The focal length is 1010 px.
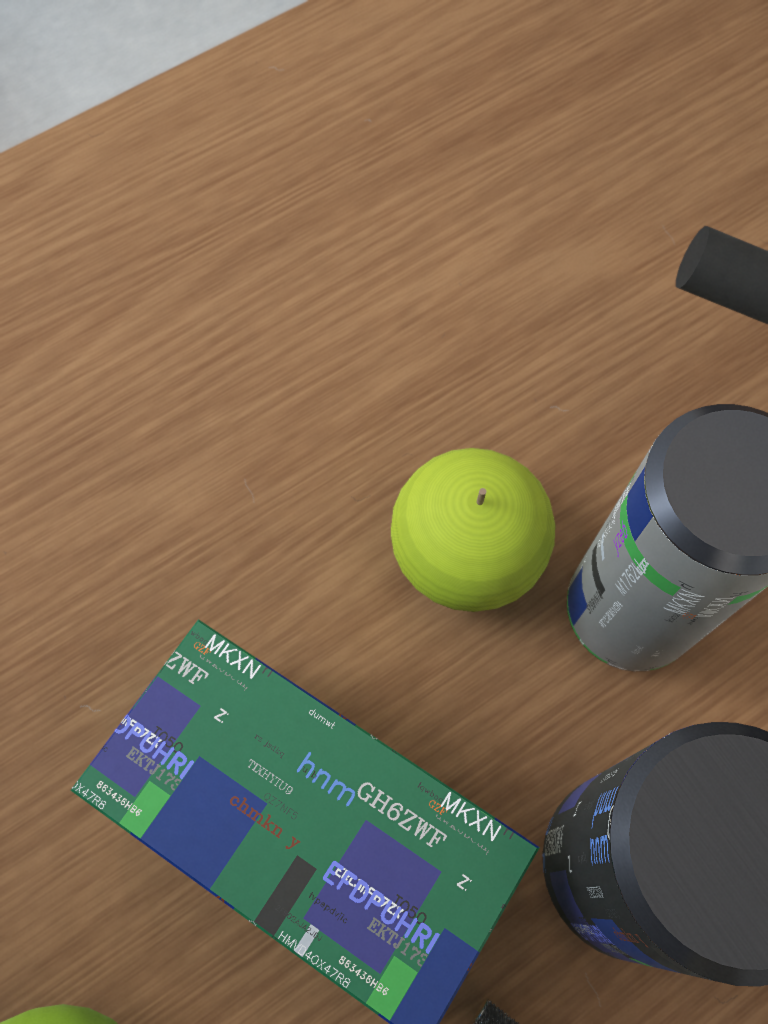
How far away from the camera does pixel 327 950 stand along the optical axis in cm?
29.8

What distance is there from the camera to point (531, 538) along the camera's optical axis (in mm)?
367

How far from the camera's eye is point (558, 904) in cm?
35.5

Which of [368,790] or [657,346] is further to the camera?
[657,346]

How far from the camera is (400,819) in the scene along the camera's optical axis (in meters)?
0.312

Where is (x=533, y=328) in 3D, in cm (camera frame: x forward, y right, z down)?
(45.8, 6.8, -8.3)

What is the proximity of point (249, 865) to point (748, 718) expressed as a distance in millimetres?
206

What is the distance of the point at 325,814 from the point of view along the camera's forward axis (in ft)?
1.023

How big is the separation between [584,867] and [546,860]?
0.221ft

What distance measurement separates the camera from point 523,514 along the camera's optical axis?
366 mm

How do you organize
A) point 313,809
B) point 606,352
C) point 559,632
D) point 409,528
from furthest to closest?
1. point 606,352
2. point 559,632
3. point 409,528
4. point 313,809

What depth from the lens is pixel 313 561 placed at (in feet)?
1.367

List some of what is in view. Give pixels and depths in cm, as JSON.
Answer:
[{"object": "can", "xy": [678, 542], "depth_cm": 28.2}]

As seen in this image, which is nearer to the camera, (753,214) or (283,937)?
(283,937)

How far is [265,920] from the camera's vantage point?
0.986 ft

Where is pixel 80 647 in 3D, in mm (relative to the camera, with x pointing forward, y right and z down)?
(403, -121, 54)

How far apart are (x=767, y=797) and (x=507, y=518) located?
134 mm

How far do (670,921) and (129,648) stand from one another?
0.766ft
